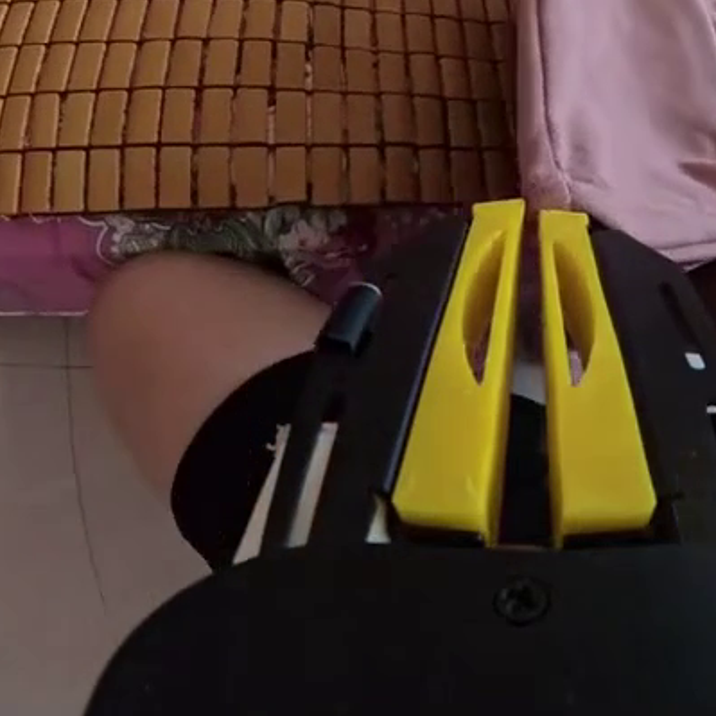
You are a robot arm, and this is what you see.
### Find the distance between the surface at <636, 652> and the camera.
4.6 cm.

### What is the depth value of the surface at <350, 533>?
7.1 cm.

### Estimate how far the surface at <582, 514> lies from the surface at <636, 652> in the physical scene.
2.1 cm.

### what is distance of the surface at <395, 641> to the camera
5.5 cm.

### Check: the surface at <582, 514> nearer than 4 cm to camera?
Nope.

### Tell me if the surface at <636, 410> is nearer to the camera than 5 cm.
Nope.

